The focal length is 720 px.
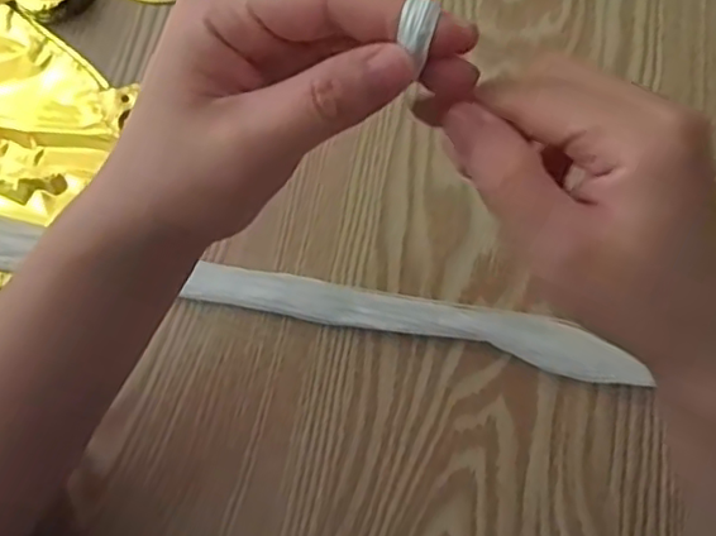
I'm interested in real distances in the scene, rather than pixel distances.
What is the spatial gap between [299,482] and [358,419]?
1.67 inches

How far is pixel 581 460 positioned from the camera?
0.38 meters

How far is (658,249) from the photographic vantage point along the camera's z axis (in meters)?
0.19

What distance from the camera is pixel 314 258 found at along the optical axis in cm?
40.6

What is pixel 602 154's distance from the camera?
190 millimetres

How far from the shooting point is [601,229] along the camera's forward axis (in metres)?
0.19

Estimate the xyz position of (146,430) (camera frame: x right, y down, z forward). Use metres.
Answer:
(-0.108, 0.082, 0.392)

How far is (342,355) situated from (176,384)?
0.289ft

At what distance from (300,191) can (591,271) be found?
0.796 ft

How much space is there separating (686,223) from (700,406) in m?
0.06

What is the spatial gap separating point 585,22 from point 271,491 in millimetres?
325

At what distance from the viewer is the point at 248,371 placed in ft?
1.30

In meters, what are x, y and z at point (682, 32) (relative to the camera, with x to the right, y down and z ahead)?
(0.203, -0.147, 0.426)

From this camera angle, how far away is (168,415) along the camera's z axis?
0.39 m

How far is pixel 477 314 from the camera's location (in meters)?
0.39

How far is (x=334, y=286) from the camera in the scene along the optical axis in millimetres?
397

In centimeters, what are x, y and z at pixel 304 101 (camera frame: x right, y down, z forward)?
(-1.4, -4.5, 19.0)
